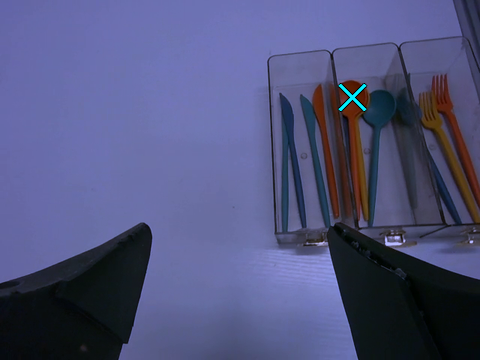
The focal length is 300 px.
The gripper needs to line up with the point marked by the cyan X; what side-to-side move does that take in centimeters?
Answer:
13.9 to the right
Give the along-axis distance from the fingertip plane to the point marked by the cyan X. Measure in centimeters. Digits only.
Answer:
23.9
